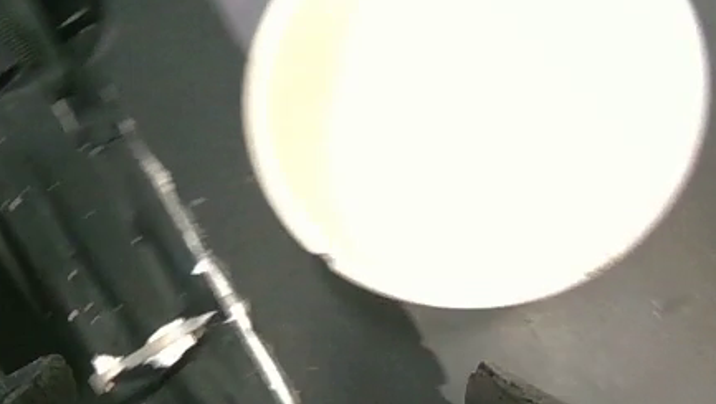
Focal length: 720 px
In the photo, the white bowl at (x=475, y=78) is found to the right of the gripper.
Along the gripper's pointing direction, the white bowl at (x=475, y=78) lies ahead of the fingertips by 0.091 m.
